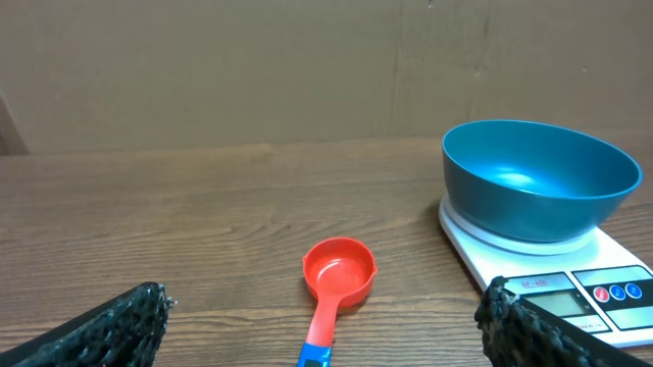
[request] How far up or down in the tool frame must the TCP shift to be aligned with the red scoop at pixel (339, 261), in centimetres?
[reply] Down: 13.6 centimetres
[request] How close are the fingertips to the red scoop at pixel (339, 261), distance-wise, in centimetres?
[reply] 23.0 centimetres
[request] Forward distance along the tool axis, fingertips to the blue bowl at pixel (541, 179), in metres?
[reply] 0.275 metres
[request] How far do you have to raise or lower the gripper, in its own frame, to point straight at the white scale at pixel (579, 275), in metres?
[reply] Down: 0.127 metres
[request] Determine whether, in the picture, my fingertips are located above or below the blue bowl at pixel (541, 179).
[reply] Below
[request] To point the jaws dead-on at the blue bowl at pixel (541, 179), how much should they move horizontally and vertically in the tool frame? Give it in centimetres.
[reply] Right: 24.7 centimetres, down: 9.1 centimetres
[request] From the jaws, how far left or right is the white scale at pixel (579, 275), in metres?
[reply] Right: 0.221 metres
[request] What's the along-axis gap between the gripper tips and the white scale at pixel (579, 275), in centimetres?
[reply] 15.4 centimetres
